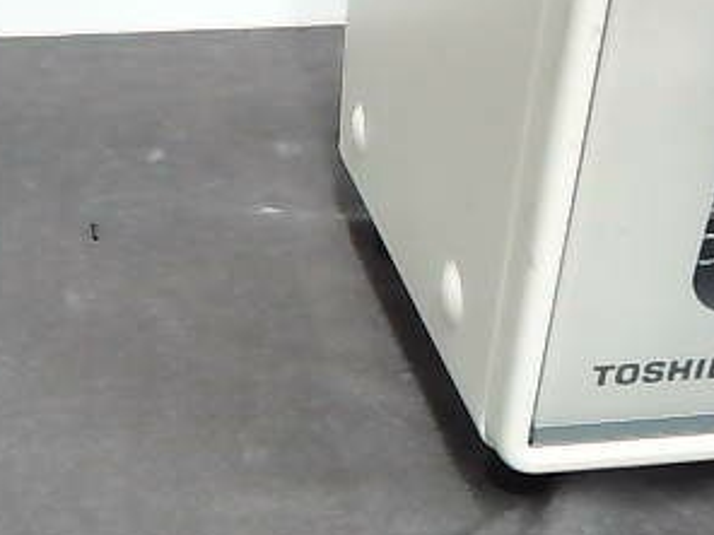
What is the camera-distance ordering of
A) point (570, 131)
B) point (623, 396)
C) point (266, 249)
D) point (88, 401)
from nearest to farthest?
point (570, 131) → point (623, 396) → point (88, 401) → point (266, 249)

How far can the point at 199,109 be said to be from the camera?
581mm

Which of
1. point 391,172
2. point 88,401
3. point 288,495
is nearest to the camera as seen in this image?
point 288,495

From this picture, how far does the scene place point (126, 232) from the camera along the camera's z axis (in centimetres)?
45.7

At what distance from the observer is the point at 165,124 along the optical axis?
56.3 cm

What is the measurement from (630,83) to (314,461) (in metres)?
0.147

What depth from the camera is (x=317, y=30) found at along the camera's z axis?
71.0cm

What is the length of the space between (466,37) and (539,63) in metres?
0.051

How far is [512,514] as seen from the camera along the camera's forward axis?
1.032 ft

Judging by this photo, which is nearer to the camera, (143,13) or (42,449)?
(42,449)

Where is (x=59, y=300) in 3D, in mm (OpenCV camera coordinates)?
(-112, 12, 403)

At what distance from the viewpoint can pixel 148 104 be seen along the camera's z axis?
586 millimetres

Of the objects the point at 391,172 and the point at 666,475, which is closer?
the point at 666,475

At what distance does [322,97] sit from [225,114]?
0.057m

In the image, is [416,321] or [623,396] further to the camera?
[416,321]

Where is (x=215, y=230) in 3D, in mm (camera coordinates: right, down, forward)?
(-59, -16, 461)

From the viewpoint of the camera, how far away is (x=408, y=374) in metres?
0.374

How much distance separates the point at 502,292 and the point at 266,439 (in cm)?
10.0

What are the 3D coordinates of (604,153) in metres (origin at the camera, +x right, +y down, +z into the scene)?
(0.053, -0.024, 0.250)

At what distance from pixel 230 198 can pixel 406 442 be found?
18.6 cm

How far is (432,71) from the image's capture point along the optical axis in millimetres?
327

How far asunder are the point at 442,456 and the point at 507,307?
7.7 cm

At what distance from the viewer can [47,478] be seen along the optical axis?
1.029 ft
